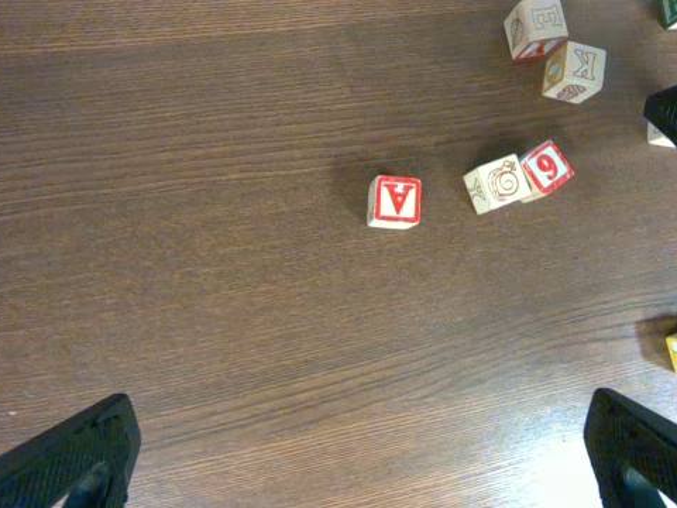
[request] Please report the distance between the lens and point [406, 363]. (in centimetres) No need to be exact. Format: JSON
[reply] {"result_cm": 32}
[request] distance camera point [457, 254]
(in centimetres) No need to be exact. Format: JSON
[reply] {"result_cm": 33}
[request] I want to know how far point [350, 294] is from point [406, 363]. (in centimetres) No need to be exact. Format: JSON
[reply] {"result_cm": 6}
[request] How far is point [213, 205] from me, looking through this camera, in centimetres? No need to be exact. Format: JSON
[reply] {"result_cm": 31}
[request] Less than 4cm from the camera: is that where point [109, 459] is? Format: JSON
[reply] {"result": false}
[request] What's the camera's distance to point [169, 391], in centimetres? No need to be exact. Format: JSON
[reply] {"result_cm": 30}
